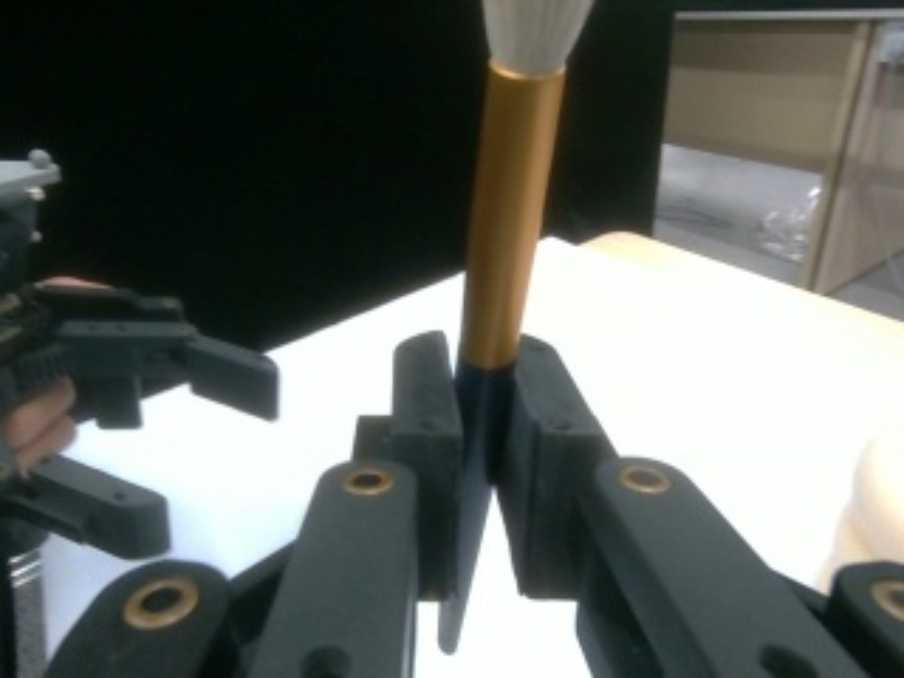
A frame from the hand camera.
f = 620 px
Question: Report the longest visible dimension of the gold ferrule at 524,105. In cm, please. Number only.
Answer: 4

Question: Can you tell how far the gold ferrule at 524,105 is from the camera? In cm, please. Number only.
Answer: 7

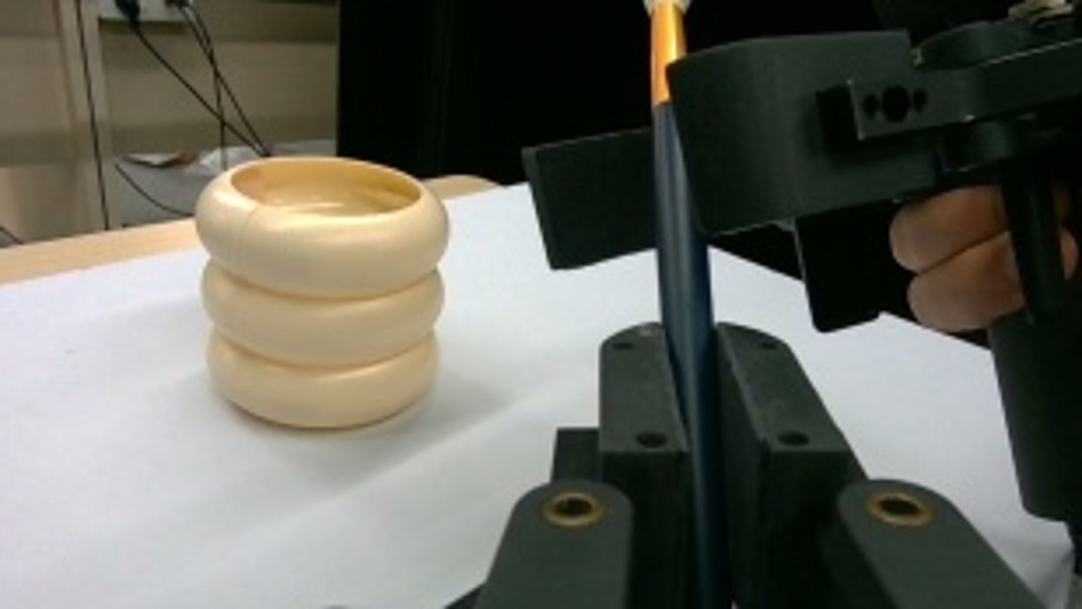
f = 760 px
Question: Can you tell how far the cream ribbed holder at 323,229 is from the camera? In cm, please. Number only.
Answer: 29

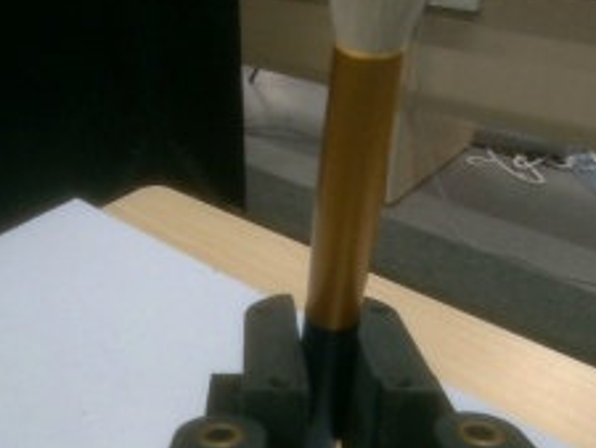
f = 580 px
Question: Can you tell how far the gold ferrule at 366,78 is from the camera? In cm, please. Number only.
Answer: 7

